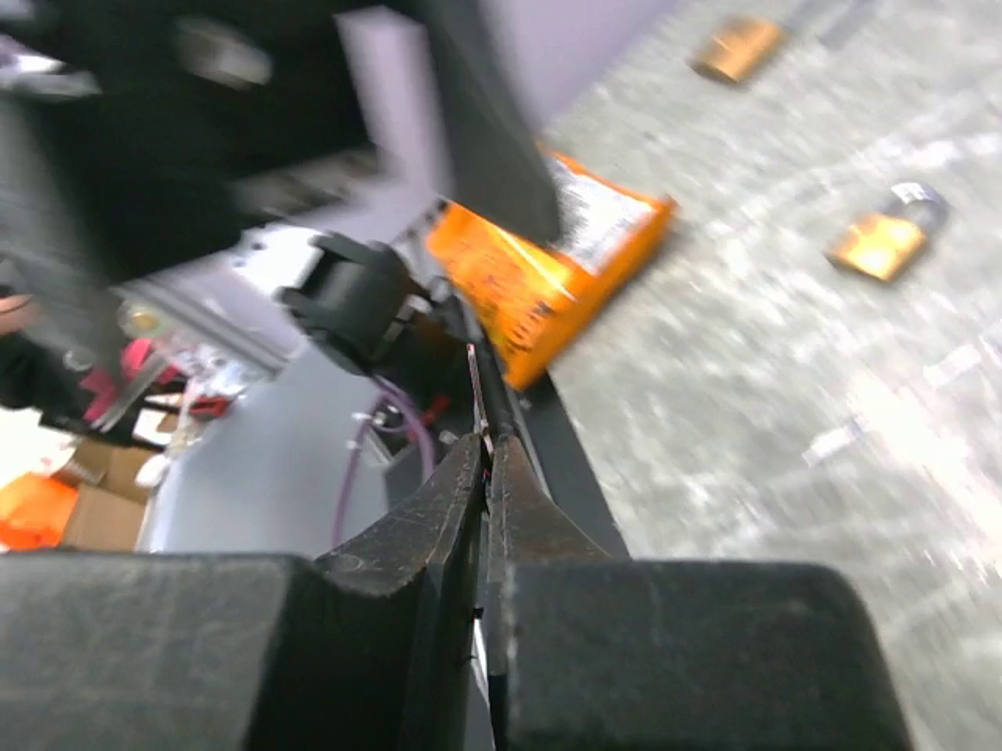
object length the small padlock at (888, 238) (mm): 60
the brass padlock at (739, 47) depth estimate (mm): 499
